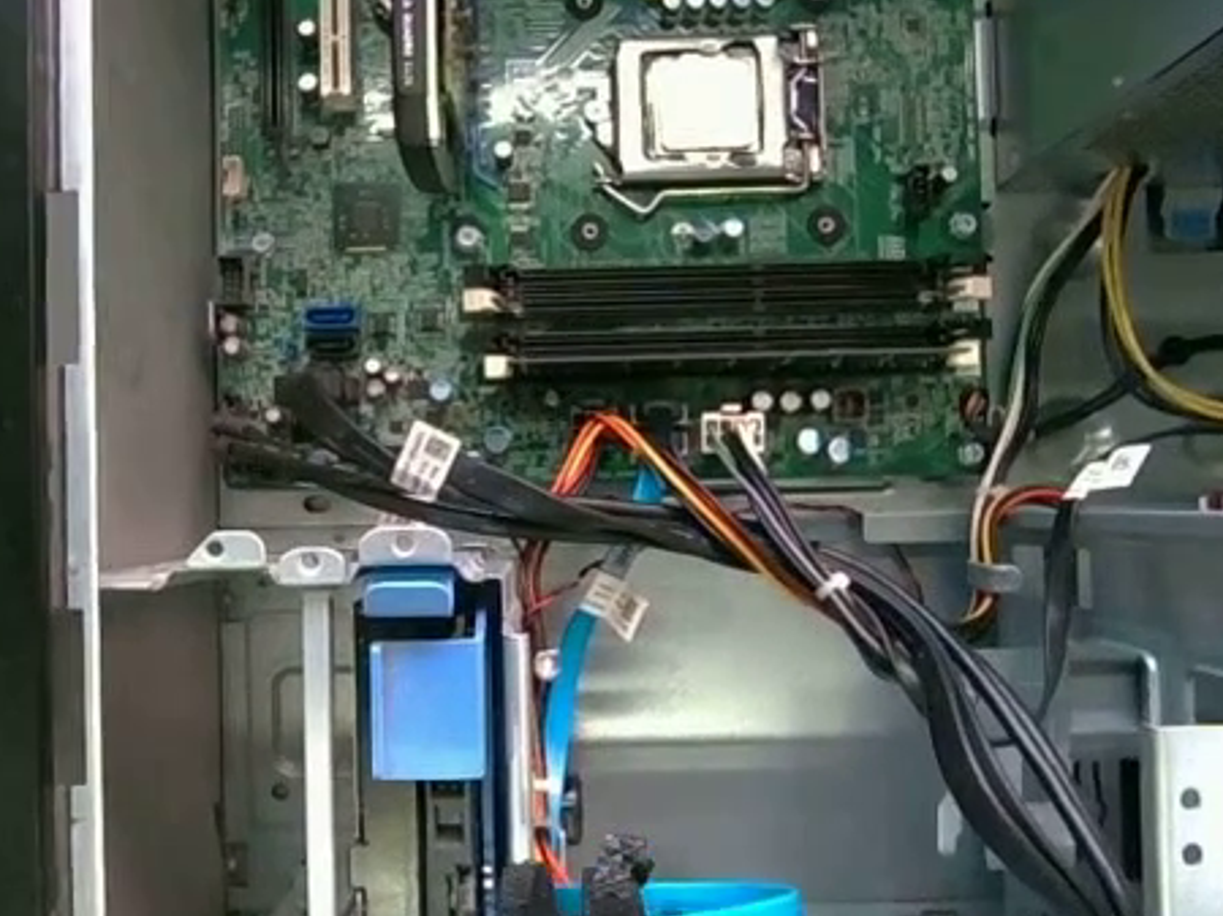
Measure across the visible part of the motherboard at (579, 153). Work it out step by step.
Physical span ≈ 24.3 cm
Endpoints: (221, 153), (979, 153)
Apparent span = 979 - 221 = 758 px
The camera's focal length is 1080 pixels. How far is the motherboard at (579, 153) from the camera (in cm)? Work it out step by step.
Distance = focal length × physical span / apparent span = 1080 × 24.3 / 758 = 34.6 cm
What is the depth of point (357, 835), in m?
0.207
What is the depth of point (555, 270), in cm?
33.6
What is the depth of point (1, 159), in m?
0.189
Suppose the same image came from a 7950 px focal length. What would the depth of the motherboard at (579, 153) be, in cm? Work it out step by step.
Distance = focal length × physical span / apparent span = 7950 × 24.3 / 758 = 254.9 cm
